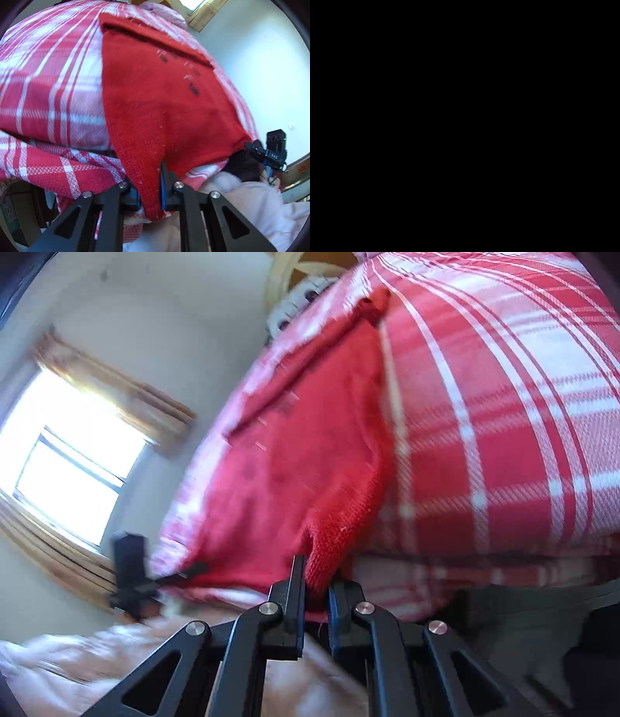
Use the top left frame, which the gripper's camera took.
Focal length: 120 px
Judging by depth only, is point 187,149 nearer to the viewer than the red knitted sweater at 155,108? no
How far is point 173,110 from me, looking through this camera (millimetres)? 148 millimetres
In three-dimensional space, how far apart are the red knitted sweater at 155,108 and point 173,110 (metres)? 0.029 metres
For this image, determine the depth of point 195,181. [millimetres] 159 millimetres
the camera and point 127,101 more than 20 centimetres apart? no
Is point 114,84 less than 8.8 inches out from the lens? yes
